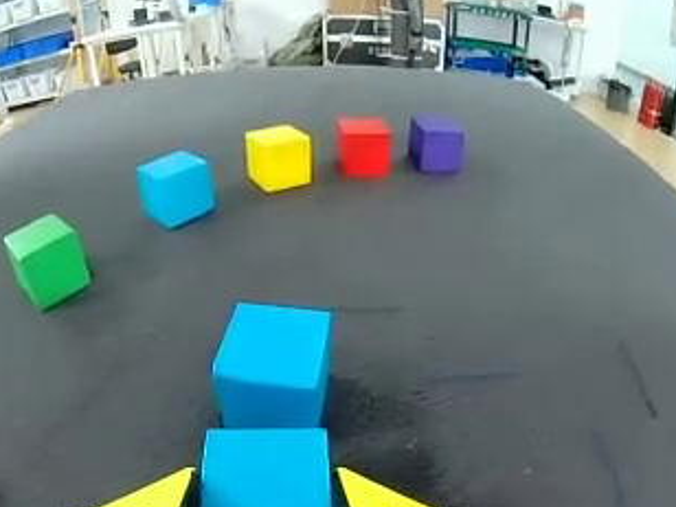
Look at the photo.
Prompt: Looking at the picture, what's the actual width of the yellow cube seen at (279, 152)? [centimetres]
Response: 3.8 centimeters.

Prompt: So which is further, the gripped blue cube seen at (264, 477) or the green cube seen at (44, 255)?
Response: The green cube.

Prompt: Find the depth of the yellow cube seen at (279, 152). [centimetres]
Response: 26.1 centimeters.

